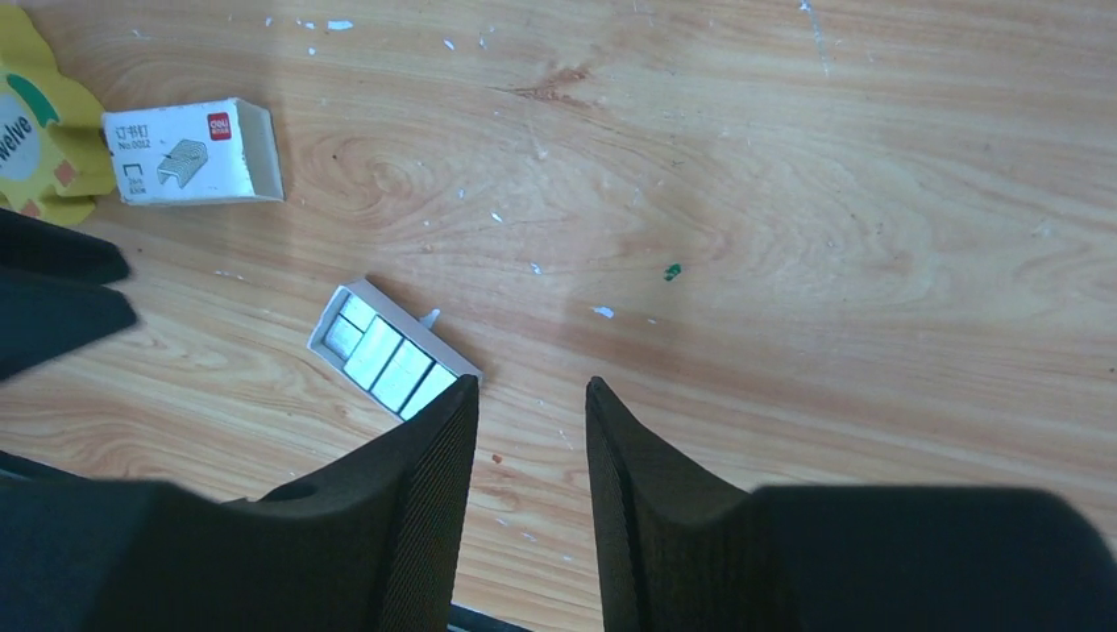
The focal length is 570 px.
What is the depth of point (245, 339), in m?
0.22
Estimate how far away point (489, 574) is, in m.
0.22
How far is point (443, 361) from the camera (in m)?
0.19
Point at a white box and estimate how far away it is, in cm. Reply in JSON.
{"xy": [195, 157], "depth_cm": 18.7}
